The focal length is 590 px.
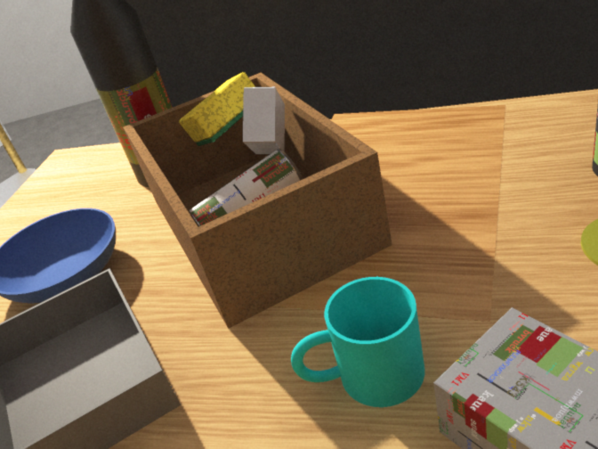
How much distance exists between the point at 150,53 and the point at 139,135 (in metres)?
0.119

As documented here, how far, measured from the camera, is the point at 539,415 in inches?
15.17

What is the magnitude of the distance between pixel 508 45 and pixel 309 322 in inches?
31.21

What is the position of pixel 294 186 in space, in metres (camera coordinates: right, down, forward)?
(-0.004, -0.036, 0.563)

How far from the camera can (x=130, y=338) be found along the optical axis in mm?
618

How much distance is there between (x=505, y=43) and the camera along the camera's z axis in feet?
3.665

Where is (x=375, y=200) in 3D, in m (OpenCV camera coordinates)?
(0.079, -0.024, 0.609)

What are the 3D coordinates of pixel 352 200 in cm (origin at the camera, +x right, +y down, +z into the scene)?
(5.4, -2.5, 59.5)

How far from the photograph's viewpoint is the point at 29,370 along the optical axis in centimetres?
61.3

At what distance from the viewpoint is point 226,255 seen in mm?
558

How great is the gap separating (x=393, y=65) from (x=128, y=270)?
2.350ft

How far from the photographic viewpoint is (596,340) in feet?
1.626

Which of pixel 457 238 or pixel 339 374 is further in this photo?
pixel 457 238

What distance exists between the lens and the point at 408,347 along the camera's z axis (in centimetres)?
46.0

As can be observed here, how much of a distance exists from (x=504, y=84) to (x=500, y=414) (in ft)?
3.005

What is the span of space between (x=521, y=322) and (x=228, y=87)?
1.442ft

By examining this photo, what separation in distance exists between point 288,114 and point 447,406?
0.435 m

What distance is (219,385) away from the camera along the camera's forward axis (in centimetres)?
54.6

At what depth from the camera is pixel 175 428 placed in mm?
518
